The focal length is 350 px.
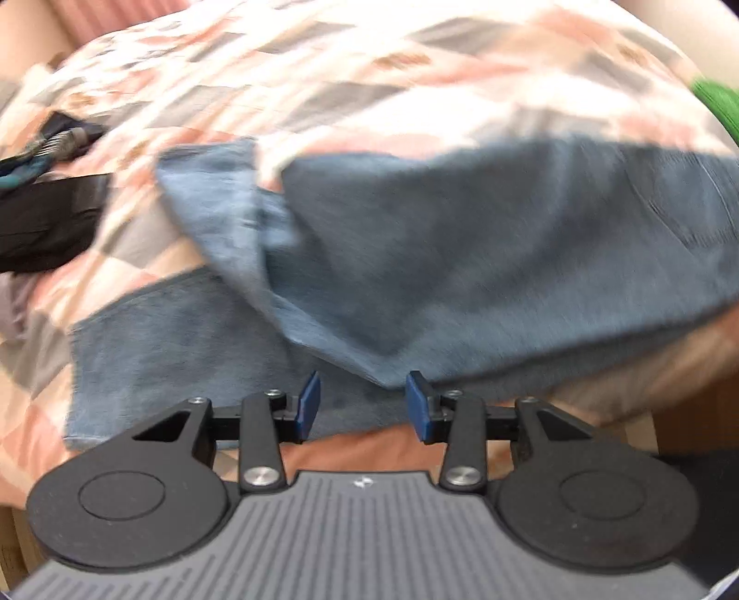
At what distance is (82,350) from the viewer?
1.021 ft

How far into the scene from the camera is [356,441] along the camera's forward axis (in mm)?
245

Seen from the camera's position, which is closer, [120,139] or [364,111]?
[364,111]

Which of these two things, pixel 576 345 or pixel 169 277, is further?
pixel 169 277

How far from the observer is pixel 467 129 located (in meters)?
0.342

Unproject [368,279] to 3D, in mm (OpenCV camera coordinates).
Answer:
(2, -16, 282)

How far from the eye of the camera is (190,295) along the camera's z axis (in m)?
0.304

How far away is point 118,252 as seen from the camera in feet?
1.195

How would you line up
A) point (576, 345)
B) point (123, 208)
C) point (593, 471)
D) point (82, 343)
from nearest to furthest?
point (593, 471)
point (576, 345)
point (82, 343)
point (123, 208)

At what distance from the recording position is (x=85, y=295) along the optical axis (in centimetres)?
34.8

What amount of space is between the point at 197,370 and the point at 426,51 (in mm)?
521

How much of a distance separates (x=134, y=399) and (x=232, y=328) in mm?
132

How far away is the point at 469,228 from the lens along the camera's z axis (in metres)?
0.280

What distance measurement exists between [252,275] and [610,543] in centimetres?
28.9

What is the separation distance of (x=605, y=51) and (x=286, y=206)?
645 mm

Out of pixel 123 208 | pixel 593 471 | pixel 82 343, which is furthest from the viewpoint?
pixel 123 208

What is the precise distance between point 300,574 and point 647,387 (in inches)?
13.06

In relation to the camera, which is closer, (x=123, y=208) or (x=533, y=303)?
(x=533, y=303)

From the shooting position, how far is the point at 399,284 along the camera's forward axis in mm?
277

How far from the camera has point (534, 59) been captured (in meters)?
0.398

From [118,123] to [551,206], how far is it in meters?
0.772

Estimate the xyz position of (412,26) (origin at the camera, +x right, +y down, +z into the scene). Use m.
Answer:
(0.080, -0.469, 0.461)

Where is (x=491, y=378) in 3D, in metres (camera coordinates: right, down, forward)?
(0.094, 0.059, 0.244)
